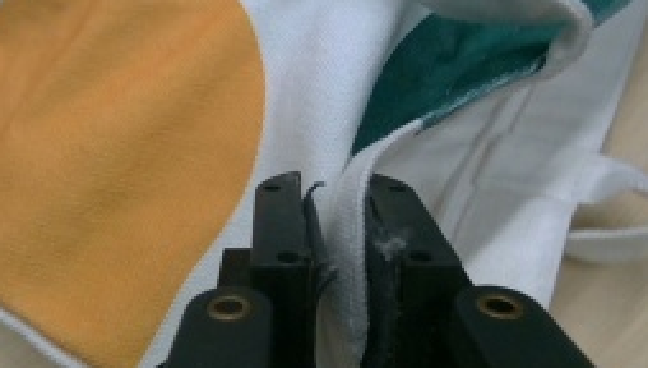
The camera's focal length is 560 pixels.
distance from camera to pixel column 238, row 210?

Roughly 17.5cm from the viewpoint.

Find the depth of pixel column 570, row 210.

Looks like 18.3cm.

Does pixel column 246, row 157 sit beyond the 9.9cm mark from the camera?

Yes.

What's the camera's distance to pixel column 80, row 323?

16.1cm or so.

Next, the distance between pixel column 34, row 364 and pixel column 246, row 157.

Best guess: 9.1cm.

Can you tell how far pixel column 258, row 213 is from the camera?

It's about 10.4cm away.

